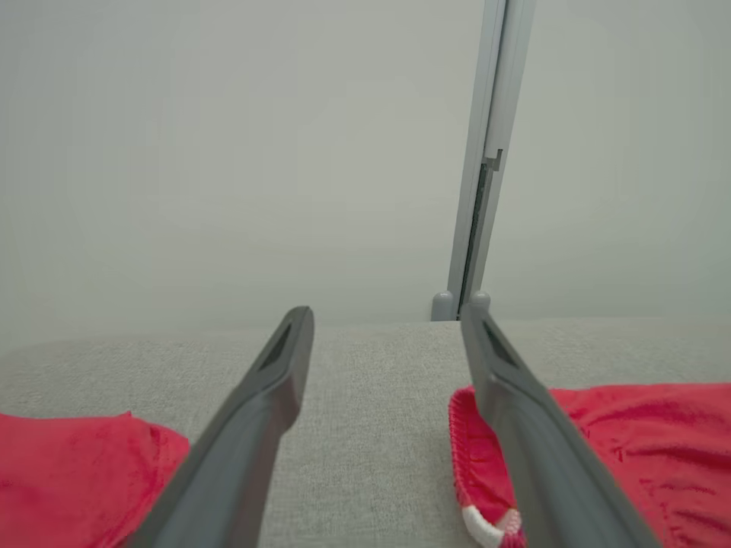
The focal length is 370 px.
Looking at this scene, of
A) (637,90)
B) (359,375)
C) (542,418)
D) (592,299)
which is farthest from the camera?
(592,299)

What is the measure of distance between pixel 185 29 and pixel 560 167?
1.952 ft

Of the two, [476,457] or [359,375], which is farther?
[359,375]

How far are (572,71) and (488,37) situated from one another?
143 mm

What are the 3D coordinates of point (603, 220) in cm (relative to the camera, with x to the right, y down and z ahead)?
(44.1, -10.0, 65.9)

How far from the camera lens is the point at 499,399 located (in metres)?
0.075

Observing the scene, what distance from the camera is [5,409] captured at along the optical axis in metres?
0.276

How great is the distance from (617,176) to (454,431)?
638 mm

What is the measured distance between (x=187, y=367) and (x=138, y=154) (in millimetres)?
410

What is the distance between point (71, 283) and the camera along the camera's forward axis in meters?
0.658

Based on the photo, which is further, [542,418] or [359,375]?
[359,375]

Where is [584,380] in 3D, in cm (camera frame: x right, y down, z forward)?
(17.7, 8.6, 28.3)

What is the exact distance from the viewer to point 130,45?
0.520m

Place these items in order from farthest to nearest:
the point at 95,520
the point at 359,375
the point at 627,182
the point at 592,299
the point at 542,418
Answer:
the point at 592,299, the point at 627,182, the point at 359,375, the point at 95,520, the point at 542,418

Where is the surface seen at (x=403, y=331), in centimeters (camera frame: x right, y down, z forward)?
(3.9, 5.8, 37.1)

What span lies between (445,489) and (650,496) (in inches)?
3.95

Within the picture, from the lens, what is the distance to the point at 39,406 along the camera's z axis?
27.7cm

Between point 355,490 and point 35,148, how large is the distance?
66.7 centimetres

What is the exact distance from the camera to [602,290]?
72.5 centimetres

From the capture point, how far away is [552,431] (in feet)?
0.207

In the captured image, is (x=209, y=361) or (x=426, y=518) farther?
(x=209, y=361)

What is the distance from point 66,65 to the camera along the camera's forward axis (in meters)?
0.525

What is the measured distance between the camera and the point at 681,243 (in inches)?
26.95
